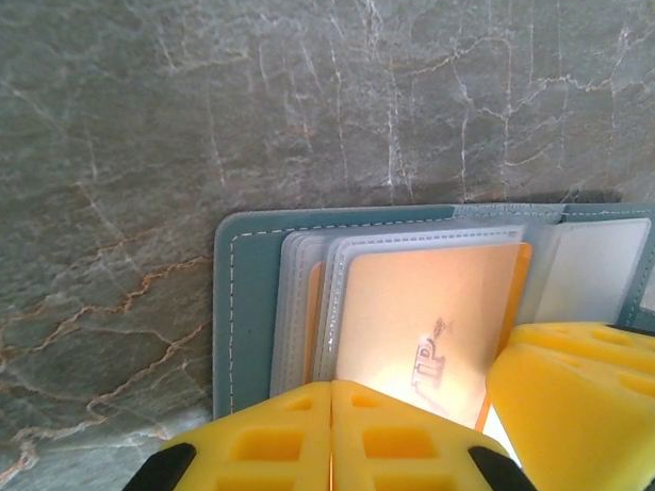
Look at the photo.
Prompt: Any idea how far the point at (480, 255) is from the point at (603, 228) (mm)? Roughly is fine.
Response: 58 millimeters

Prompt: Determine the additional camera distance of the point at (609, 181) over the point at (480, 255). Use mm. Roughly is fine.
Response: 39 millimeters

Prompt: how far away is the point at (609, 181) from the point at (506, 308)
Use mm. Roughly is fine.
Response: 66 millimeters

